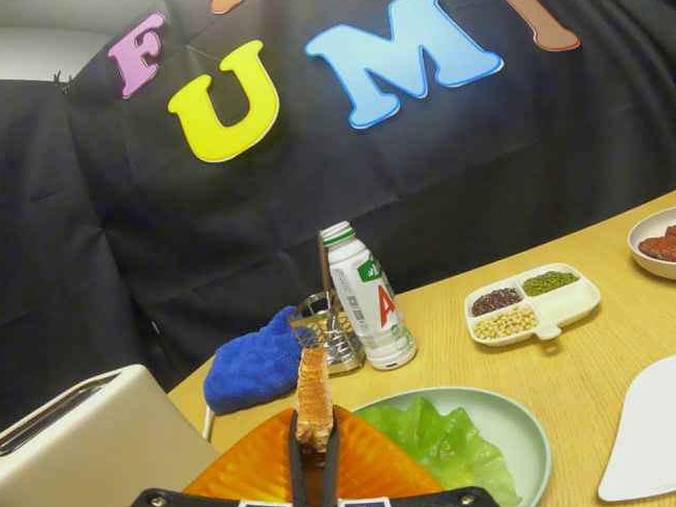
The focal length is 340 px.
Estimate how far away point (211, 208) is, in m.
0.842
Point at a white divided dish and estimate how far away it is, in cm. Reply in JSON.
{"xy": [573, 303], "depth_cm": 31.2}
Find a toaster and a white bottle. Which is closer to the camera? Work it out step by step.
Toaster: pixel (87, 464), depth ≈ 13.8 cm
White bottle: pixel (370, 297), depth ≈ 38.6 cm
Depths: 13.8 < 38.6
Answer: toaster
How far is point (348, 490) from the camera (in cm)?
7.7
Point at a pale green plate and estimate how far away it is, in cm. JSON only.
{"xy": [525, 430], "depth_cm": 17.6}
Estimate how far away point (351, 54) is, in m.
0.601
